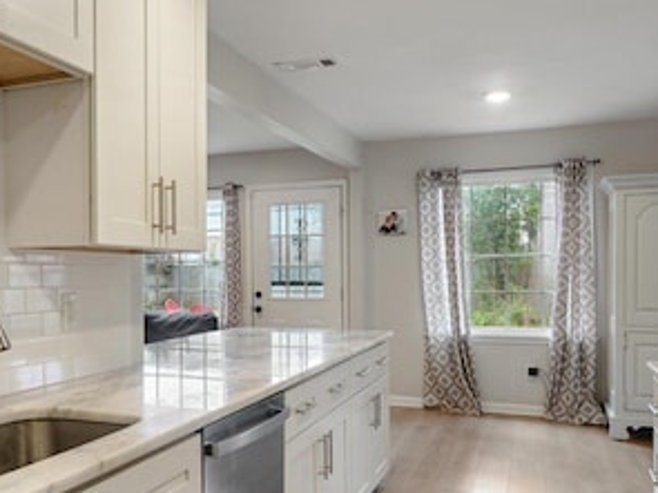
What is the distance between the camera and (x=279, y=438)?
2.18 meters

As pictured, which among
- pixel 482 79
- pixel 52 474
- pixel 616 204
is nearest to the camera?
pixel 52 474

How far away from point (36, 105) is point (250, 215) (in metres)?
4.78

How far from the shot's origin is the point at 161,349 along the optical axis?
3.07m

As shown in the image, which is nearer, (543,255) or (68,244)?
(68,244)

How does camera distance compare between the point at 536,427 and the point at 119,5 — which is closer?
the point at 119,5

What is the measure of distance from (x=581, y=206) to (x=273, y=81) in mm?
2892

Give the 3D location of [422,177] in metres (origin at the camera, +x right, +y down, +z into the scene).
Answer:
(0.78, -0.59, 6.23)

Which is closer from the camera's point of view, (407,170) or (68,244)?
(68,244)

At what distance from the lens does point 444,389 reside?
241 inches

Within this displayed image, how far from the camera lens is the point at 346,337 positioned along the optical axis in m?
3.66

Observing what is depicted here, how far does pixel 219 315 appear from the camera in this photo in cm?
667

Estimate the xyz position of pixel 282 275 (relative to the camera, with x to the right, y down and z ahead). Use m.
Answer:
(-0.47, 0.28, 6.58)

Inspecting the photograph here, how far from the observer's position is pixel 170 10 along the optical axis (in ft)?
7.66

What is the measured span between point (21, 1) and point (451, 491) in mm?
3349

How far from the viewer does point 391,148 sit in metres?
6.42

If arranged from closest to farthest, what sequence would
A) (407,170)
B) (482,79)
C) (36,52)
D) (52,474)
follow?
(52,474), (36,52), (482,79), (407,170)

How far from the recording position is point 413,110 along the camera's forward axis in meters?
5.22

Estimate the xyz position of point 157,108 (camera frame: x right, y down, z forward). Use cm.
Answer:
(-57, -46, 223)

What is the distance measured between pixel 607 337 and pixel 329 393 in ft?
12.5

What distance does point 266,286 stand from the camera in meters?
6.60

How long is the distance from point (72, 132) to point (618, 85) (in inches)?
152

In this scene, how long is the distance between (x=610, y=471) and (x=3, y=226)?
12.9 feet
